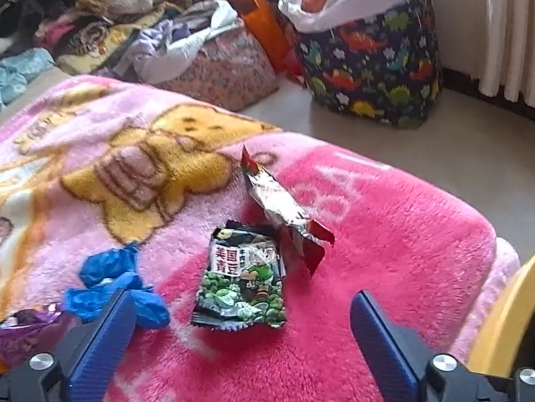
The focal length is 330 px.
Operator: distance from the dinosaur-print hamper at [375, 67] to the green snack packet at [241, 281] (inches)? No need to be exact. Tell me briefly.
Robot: approx 37 inches
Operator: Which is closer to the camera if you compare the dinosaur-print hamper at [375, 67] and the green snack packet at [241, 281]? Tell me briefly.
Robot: It looks like the green snack packet is nearer.
